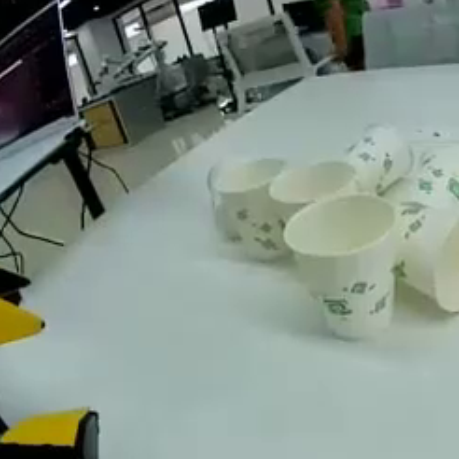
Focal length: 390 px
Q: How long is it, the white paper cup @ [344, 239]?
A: 0.098 m
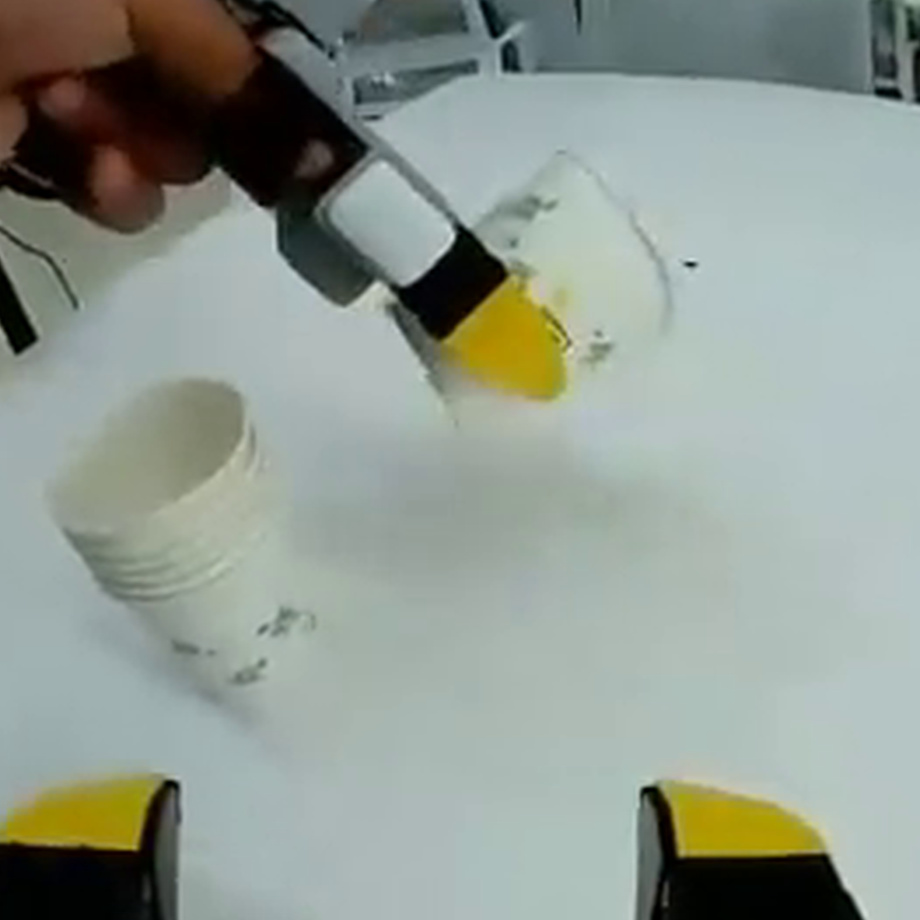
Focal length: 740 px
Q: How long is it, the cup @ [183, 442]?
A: 0.108 m
